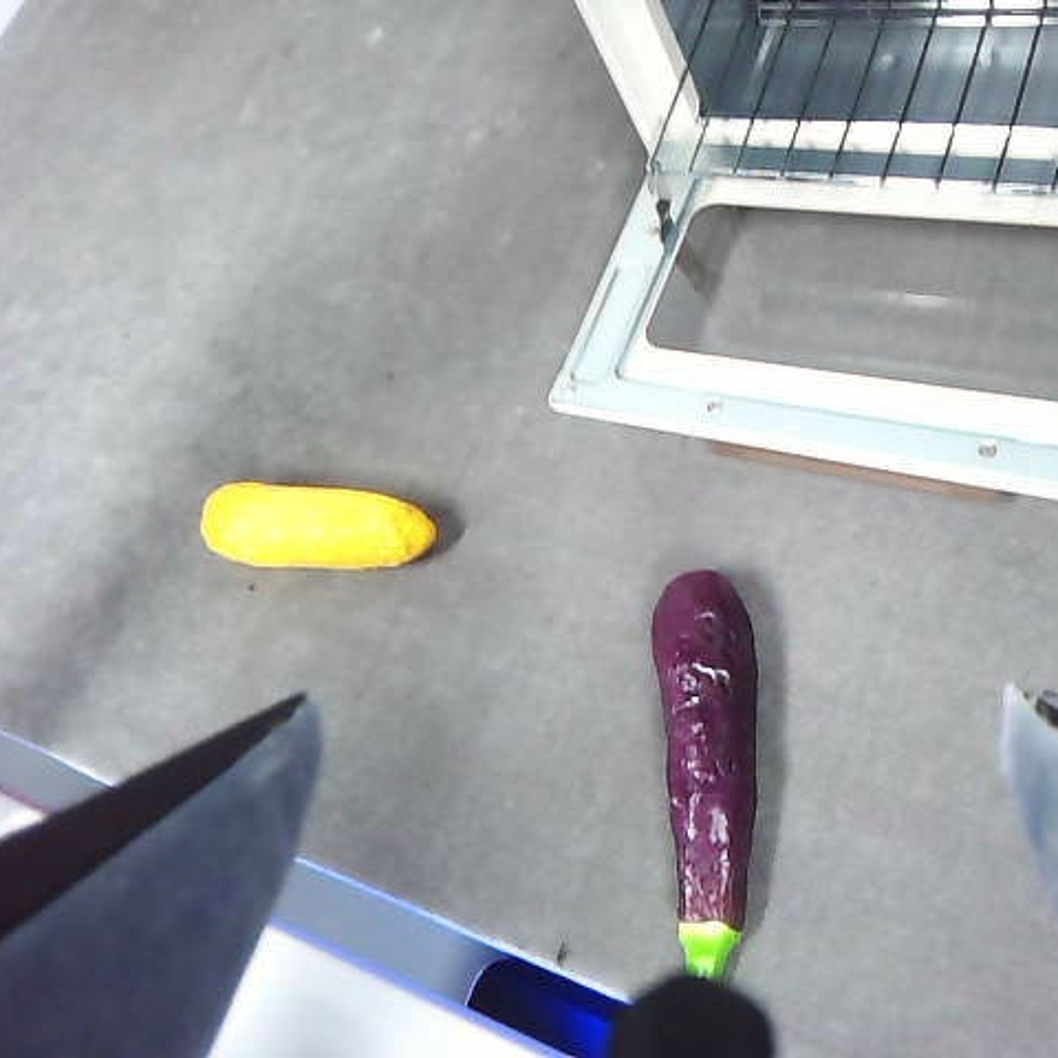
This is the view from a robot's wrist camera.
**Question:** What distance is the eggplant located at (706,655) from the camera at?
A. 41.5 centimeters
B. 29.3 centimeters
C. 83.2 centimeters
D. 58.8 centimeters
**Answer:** A.

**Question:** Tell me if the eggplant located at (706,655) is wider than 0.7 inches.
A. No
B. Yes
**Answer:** B.

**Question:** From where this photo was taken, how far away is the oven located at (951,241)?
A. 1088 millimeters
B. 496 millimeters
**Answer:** B.

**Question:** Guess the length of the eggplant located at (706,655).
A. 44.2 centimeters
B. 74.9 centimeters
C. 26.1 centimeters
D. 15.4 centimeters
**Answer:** D.

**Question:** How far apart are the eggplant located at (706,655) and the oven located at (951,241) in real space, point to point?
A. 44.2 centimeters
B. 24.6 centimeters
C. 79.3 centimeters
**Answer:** B.

